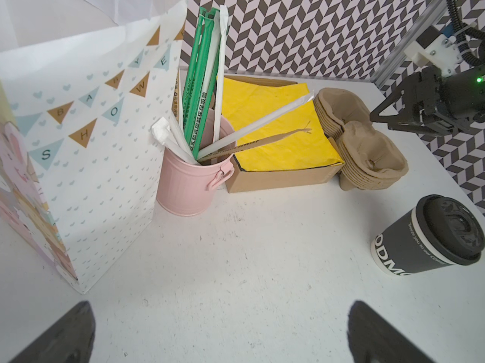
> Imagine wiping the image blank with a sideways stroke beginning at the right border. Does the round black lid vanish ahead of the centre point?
Yes
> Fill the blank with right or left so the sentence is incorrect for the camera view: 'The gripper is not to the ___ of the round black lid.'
Left
